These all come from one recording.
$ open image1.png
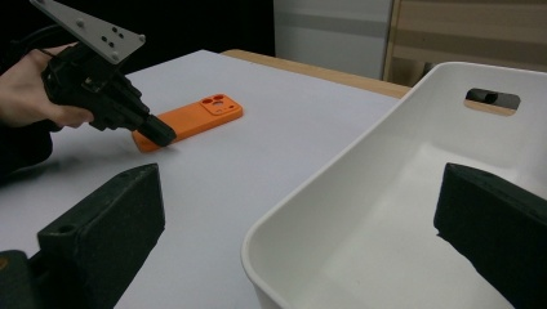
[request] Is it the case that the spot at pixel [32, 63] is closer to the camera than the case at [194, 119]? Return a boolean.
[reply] True
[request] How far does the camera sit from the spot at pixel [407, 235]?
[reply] 0.221 m.
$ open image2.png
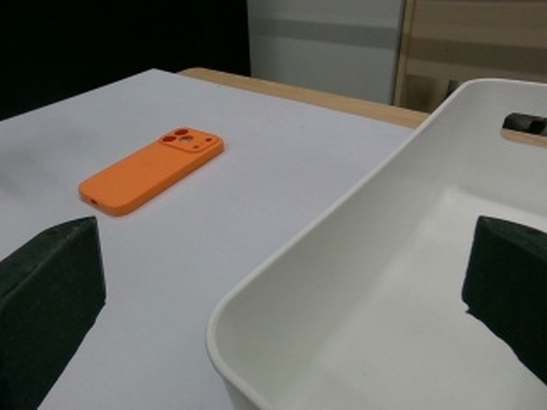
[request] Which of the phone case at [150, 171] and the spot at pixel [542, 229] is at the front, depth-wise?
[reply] The spot at pixel [542, 229].
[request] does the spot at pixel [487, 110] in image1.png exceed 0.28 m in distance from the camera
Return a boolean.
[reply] True
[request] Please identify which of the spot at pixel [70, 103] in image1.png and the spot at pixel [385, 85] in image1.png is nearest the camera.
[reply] The spot at pixel [70, 103] in image1.png.
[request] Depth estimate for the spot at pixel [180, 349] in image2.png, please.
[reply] 0.214 m.
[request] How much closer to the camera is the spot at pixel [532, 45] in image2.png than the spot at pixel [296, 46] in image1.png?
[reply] 0.557 m.
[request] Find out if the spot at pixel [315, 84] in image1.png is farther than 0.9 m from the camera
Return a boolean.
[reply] False
